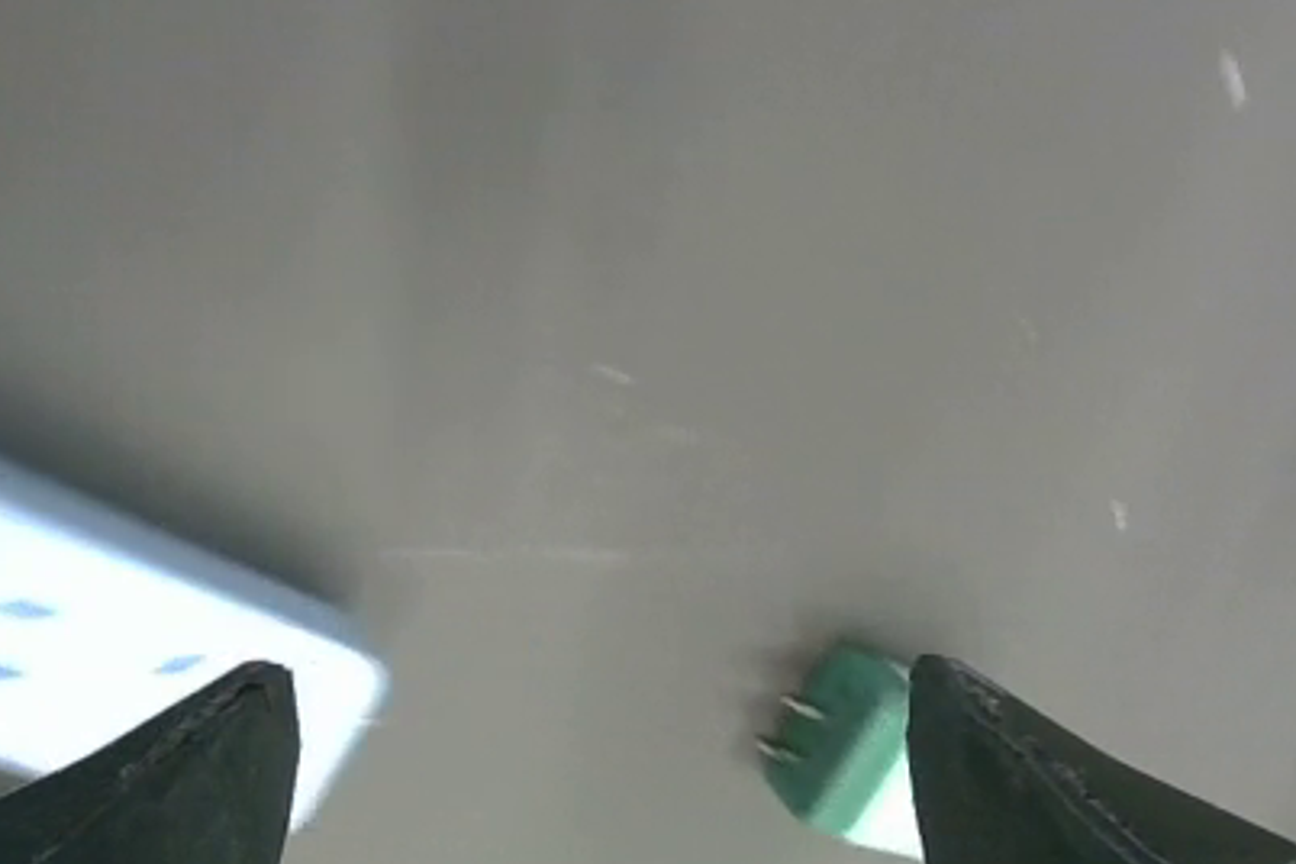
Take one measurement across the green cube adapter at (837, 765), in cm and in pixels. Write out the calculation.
Physical size ≈ 4.5 cm
Endpoints: (828, 653), (843, 840)
Size in the image = √((843 - 828)² + (840 - 653)²) = 188 px
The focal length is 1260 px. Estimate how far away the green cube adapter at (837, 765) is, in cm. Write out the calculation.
Depth = focal length · physical size / size in the image = 1260 · 4.5 / 188 = 30.2 cm
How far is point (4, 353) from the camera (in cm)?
21.9
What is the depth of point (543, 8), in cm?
22.4
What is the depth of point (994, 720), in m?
0.119
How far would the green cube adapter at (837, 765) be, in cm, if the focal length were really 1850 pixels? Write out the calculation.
Depth = focal length · physical size / size in the image = 1850 · 4.5 / 188 = 44.3 cm
